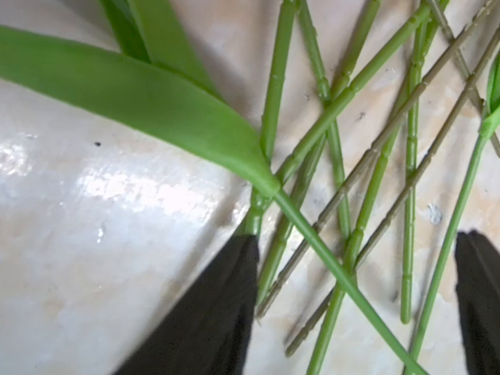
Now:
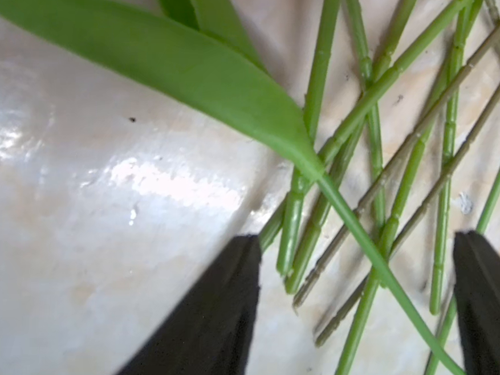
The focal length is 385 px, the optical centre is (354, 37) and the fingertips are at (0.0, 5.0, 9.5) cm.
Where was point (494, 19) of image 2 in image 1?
[447, 38]
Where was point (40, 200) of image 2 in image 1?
[10, 222]
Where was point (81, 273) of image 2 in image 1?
[51, 290]
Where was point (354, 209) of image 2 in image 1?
[313, 223]
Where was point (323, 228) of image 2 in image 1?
[288, 242]
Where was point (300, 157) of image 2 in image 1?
[256, 176]
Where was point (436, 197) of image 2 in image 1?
[401, 209]
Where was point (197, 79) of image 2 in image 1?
[150, 108]
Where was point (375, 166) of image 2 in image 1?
[337, 180]
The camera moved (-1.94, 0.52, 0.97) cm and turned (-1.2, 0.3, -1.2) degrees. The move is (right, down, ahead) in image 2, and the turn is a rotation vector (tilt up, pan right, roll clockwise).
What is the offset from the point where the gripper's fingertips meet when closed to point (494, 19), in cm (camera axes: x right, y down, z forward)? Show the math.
Match in image 1: (447, 38)
Lens distortion: small
With the camera's turn undone = (447, 38) rotated by (1.2, -0.3, 1.2) degrees = (445, 32)
Disparity in x = 445 - 494 = -49 px
Pixels from centre = 445 - 354 = 91 px
Depth = (focal length * move right - pixels from centre * move ahead) / disparity = (385 * (-1.94) - 91 * 0.97) / (-49) = (-746.9 - 88.27) / (-49) = -835.17 / (-49) = 17.0 cm
Right of the camera = (x - centre x) * depth / focal length = (494 - 354) * 17.0 / 385 = 6.2 cm
Down from the camera = (y - centre y) * depth / focal length = (19 - 37) * 17.0 / 385 = -0.8 cm
From the fingertips = (right, down, depth) - fingertips = (6.2, -0.8, 17.0) - (0.0, 5.0, 9.5) = (6.2, -5.8, 7.5) cm
Between the fingers? no
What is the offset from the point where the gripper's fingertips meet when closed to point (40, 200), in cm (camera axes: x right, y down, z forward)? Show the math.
Match in image 1: (10, 222)
Lens distortion: small
With the camera's turn undone = (10, 222) rotated by (1.2, -0.3, 1.2) degrees = (6, 206)
Disparity in x = 6 - 40 = -34 px
Pixels from centre = 6 - 354 = -348 px
Depth = (focal length * move right - pixels from centre * move ahead) / disparity = (385 * (-1.94) - (-348) * 0.97) / (-34) = (-746.9 - (-337.56)) / (-34) = -409.34 / (-34) = 12.0 cm
Right of the camera ~ -9.8 cm
Down from the camera ~ 4.8 cm
From the fingertips = (right, down, depth) - fingertips = (-9.8, 4.8, 12.0) - (0.0, 5.0, 9.5) = (-9.8, -0.2, 2.5) cm
Between the fingers? no
